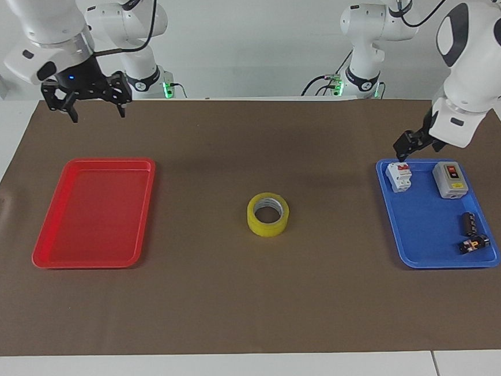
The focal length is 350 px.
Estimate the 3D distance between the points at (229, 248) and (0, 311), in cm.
54.6
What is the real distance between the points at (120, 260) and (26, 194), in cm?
37.5
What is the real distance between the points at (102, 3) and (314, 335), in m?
1.109
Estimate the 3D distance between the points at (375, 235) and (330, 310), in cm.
24.4
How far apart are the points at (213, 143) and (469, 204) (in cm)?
77.4
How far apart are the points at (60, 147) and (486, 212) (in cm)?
127.3
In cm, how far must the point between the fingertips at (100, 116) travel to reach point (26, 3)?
28.1
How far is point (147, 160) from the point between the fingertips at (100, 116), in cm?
34.8
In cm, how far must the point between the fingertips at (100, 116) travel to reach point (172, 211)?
36.0
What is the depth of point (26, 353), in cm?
77.3
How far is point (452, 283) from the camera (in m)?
0.879
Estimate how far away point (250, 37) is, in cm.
175.9
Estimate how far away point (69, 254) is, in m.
0.904
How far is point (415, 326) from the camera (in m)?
0.819
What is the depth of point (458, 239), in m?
0.947
